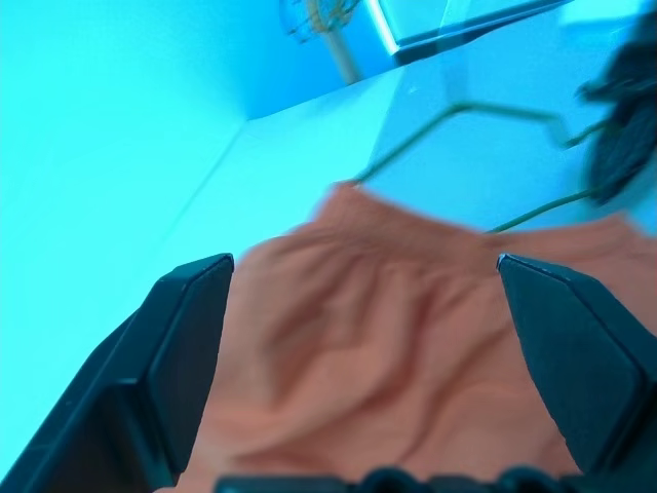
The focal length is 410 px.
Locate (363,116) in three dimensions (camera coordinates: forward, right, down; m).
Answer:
(0.657, 0.061, -0.212)

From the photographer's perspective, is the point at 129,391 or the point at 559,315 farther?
the point at 559,315

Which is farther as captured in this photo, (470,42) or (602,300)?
(470,42)

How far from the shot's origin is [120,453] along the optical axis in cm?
6.3

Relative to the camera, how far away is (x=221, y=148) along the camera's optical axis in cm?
83.2

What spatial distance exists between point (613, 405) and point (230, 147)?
86.7cm

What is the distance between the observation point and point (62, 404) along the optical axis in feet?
0.195

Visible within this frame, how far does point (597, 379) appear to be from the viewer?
0.070 metres

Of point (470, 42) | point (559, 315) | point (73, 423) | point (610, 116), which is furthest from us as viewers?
point (470, 42)

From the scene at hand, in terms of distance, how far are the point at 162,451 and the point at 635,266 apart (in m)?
0.298

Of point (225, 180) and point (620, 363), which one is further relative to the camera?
point (225, 180)

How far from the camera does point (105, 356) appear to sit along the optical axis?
0.210ft

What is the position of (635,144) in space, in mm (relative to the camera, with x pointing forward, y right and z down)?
(276, 213, -71)

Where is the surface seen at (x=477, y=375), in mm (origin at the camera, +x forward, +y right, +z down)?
(249, 93, 79)

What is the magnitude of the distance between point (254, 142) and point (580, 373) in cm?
81.9

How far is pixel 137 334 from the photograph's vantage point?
0.219 ft

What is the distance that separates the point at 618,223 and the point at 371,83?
21.66 inches

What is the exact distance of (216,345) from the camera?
9.1cm

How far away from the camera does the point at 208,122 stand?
81.3 centimetres

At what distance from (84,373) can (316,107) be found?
2.586ft

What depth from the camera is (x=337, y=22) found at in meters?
0.647

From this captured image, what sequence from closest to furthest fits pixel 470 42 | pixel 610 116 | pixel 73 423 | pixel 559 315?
1. pixel 73 423
2. pixel 559 315
3. pixel 610 116
4. pixel 470 42
